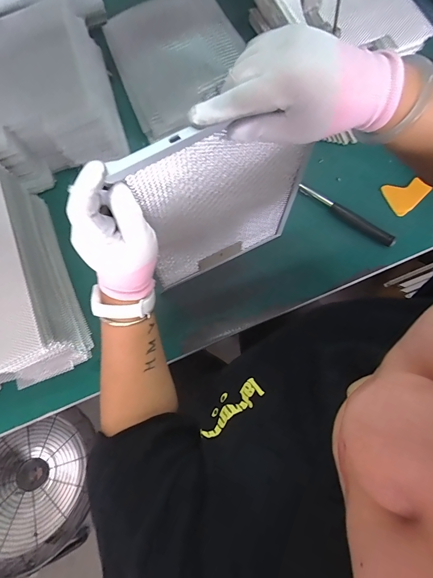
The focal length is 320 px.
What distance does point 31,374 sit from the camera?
0.504 meters

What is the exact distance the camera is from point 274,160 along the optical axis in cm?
39.8

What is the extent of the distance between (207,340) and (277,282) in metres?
0.199

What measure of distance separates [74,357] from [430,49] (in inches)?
35.83

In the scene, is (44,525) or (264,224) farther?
(44,525)

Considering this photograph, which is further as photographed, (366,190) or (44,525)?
(44,525)

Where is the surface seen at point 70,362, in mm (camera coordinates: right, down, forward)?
(-232, 116, 514)

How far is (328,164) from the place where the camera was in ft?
2.089

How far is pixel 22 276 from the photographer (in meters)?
0.460

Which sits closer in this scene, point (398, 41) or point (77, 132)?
point (77, 132)

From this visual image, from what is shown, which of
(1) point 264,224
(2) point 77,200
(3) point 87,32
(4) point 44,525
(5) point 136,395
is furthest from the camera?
(4) point 44,525

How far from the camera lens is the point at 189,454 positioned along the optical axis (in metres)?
0.298

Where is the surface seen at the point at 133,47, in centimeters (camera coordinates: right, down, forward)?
(-18.1, -52.9, 70.7)

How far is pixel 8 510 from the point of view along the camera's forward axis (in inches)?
33.04

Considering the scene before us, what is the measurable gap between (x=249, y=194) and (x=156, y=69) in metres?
0.433

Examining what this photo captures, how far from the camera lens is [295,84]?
0.248m

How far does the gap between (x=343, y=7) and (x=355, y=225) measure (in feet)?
2.451

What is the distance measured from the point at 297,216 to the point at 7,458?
3.198 feet

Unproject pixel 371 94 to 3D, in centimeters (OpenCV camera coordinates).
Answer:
(12.6, -15.9, 26.4)

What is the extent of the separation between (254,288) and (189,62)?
47.9 centimetres

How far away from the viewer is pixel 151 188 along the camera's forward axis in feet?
1.008

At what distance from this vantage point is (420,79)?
28.4 cm

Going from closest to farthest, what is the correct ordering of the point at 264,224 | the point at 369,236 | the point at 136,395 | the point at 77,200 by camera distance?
the point at 77,200 → the point at 136,395 → the point at 264,224 → the point at 369,236
